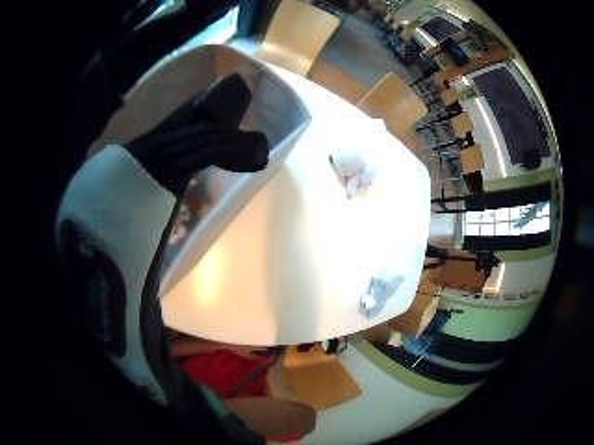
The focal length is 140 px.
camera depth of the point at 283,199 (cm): 31.9
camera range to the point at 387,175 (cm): 42.0
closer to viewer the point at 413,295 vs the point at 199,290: point at 199,290
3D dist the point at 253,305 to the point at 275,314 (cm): 5.9
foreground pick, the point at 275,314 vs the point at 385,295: point at 275,314
